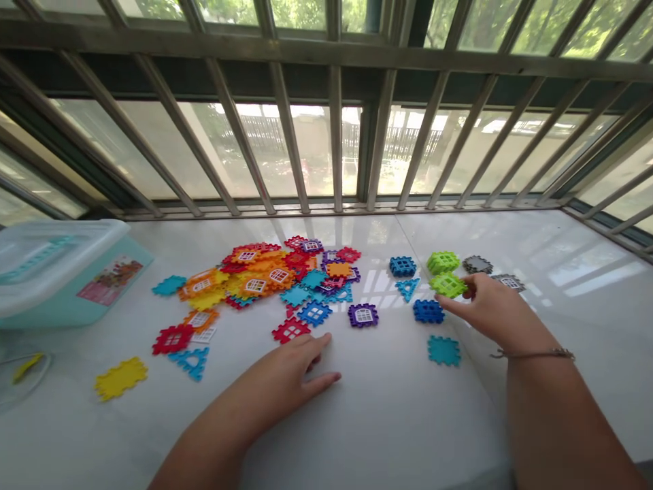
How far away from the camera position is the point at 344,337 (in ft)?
1.18

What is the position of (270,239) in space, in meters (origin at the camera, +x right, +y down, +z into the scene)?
(-0.175, -0.022, 0.723)

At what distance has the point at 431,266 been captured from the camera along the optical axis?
1.452ft

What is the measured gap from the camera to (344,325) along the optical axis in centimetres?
37.7

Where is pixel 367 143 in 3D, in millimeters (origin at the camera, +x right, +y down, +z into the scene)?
(106, -338, 531)

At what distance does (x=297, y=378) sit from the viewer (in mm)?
254

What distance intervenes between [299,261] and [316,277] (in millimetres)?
74

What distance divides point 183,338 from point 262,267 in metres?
0.19

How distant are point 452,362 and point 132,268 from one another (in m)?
0.65

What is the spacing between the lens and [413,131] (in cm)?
671.3

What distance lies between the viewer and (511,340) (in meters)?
0.23

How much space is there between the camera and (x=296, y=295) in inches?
16.95

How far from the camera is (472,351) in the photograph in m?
0.32

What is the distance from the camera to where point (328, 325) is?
1.247 ft

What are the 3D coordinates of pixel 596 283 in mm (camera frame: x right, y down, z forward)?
(959, 178, 606)
